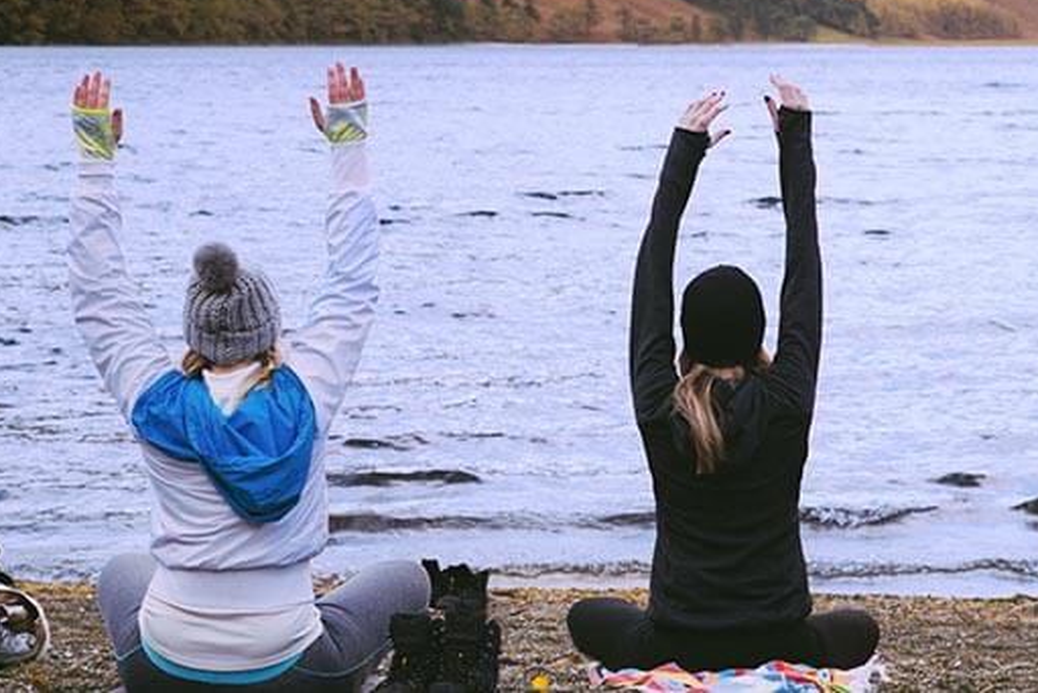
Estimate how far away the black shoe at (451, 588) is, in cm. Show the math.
Edges: (429, 588), (489, 588)
True span across the line of sight ≈ 21.6 cm
Span in the image = 489 - 429 = 60 px
Focal length ≈ 1860 px
Distance from the camera = focal length × true span / span in the image = 1860 × 21.6 / 60 = 669.6 cm
